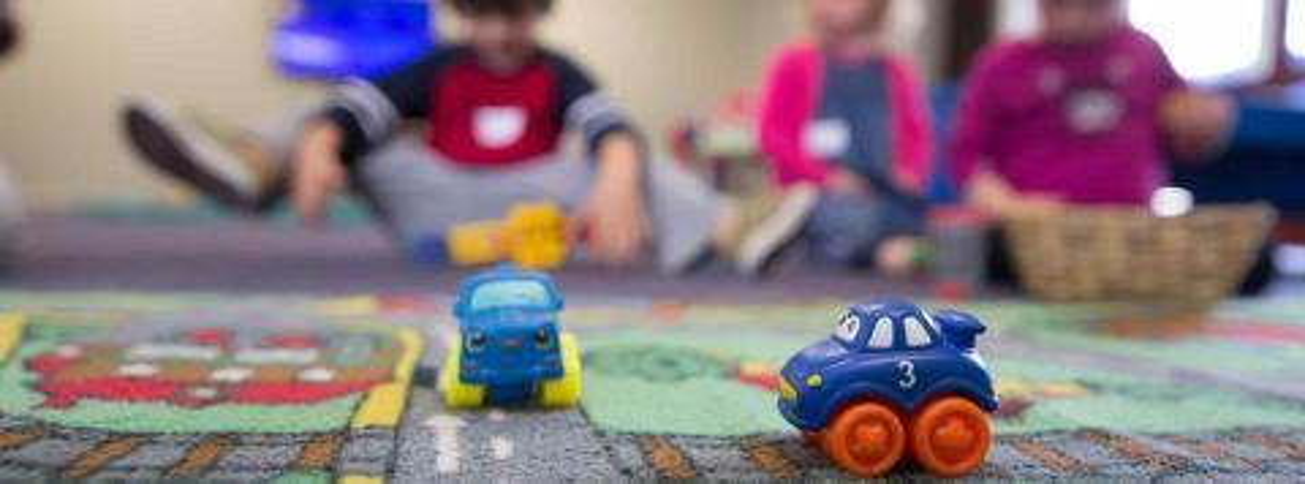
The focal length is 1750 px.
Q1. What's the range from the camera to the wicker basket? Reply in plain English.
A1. Maybe 1.9 m.

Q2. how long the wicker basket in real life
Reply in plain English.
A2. Estimated 0.3 m.

